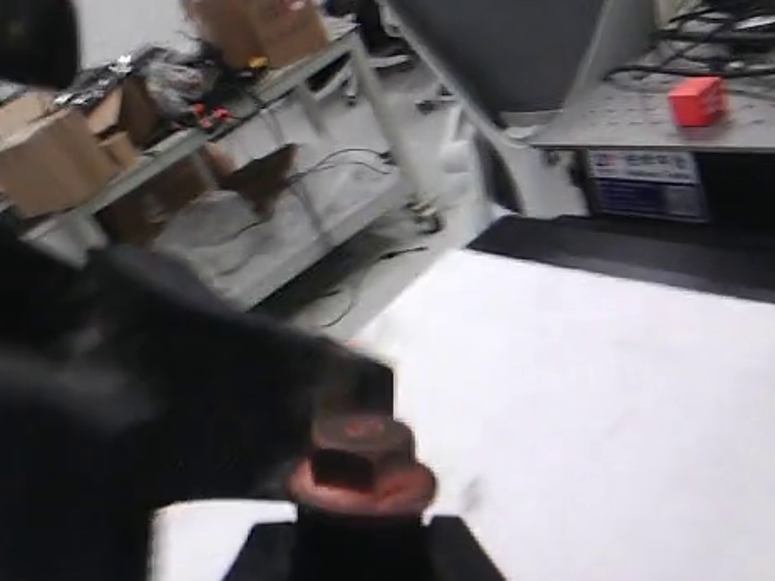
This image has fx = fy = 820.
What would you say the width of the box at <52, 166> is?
25.8 cm
